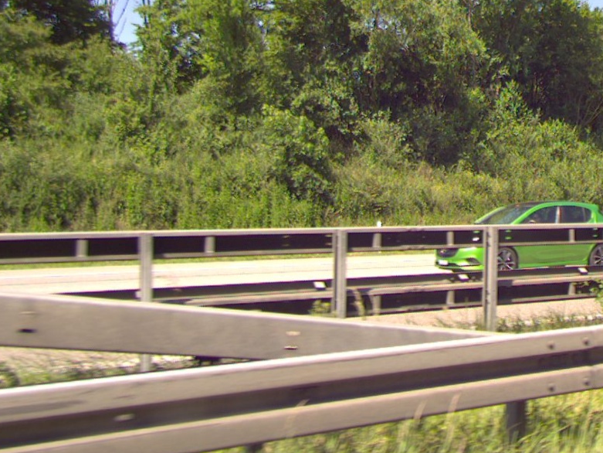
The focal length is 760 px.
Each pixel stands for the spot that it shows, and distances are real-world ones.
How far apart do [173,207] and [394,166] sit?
9400mm

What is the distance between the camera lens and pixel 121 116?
29039mm

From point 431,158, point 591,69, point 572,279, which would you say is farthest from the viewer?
point 591,69

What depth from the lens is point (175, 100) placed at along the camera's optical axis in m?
30.4

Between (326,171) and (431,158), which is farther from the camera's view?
(431,158)

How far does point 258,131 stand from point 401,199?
20.3 ft

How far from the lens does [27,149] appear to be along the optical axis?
2681 cm

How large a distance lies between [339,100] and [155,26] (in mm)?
8356

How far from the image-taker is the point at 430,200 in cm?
2938

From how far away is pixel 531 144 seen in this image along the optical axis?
111 feet

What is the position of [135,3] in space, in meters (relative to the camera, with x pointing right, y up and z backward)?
(-6.98, 9.25, -34.23)

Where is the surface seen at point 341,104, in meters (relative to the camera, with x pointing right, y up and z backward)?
(1.70, 4.83, -31.50)

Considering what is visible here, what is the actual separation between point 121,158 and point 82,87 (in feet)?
19.3

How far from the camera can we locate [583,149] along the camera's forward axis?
114ft

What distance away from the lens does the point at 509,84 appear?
115ft

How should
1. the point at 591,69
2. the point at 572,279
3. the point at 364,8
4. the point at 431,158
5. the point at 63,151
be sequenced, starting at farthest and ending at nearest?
the point at 591,69 → the point at 431,158 → the point at 364,8 → the point at 63,151 → the point at 572,279

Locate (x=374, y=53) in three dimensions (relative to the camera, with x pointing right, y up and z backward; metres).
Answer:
(3.06, 6.94, -31.53)

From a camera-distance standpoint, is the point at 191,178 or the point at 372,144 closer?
the point at 191,178

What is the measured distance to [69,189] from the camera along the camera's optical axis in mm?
25470

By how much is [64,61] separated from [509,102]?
63.2 feet

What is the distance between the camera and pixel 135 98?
29.6 meters

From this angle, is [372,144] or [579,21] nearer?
[372,144]

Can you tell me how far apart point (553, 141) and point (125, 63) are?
61.8ft
